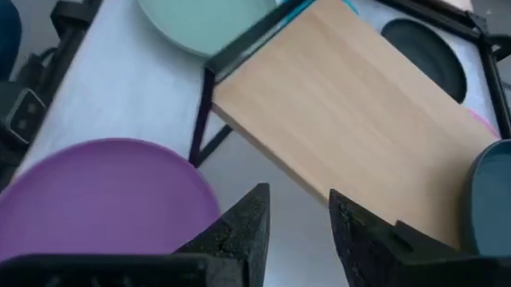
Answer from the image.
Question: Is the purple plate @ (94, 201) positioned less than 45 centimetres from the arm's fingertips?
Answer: yep

